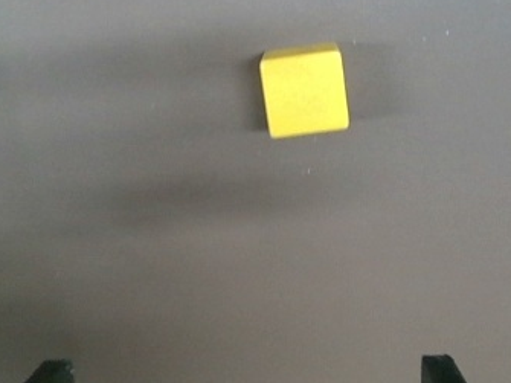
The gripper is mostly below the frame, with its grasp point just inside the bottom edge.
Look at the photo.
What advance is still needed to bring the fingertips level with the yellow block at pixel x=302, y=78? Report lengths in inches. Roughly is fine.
8 in
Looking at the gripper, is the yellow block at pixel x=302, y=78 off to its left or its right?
Right
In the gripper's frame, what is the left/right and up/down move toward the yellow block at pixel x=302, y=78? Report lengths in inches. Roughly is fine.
1 in right, 3 in up
